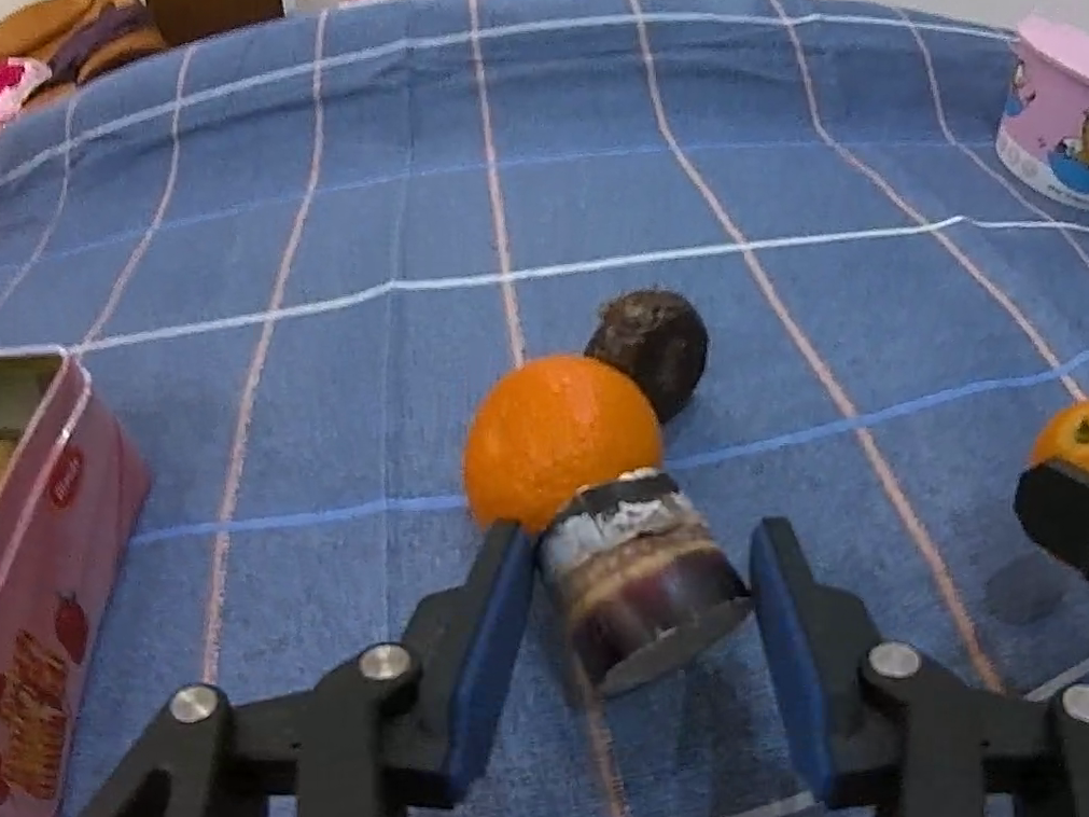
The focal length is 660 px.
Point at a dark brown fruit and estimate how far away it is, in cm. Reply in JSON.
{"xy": [648, 335], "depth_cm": 16.4}
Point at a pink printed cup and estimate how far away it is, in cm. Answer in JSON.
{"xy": [1086, 107], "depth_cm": 26.7}
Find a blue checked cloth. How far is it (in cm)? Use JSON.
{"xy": [295, 237], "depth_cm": 24.9}
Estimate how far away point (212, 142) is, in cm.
28.8
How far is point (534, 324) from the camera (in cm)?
21.3
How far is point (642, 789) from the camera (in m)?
0.11
